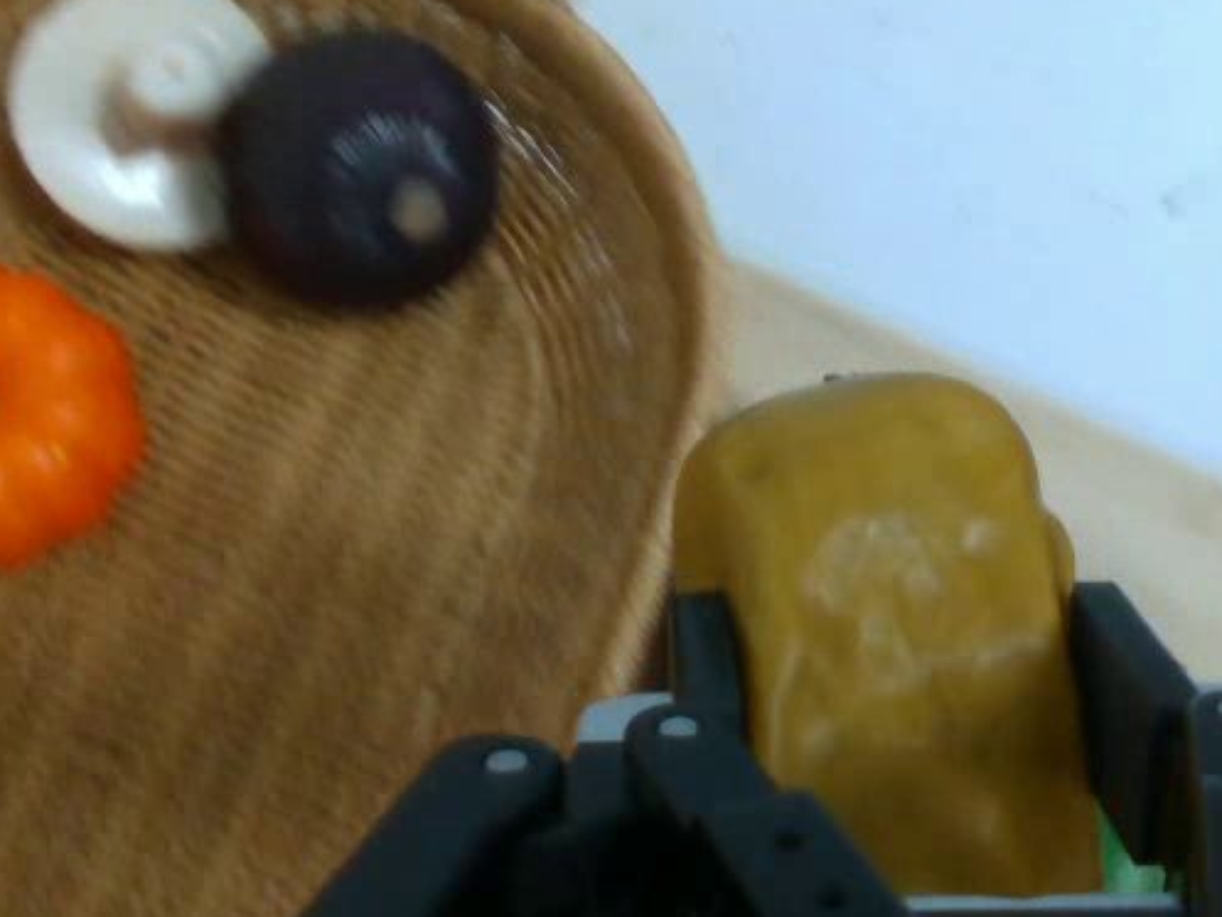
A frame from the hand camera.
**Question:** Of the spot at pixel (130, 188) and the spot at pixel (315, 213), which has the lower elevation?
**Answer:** The spot at pixel (130, 188) is lower.

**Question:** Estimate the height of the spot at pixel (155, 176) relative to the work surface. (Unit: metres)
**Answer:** It's 0.047 meters up.

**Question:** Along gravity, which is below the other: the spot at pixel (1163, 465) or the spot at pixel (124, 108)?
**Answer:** It's the spot at pixel (1163, 465).

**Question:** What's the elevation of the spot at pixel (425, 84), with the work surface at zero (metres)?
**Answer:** It's 0.084 meters up.

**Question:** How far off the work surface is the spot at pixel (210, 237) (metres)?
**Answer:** It's 0.031 meters up.

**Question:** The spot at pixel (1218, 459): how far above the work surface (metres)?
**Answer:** It's 0.000 meters up.

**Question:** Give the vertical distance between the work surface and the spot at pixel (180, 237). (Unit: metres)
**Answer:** It's 0.033 meters up.

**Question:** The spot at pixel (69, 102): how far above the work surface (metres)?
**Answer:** Its height is 0.064 meters.

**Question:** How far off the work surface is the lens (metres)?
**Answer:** The camera is at 0.433 meters.

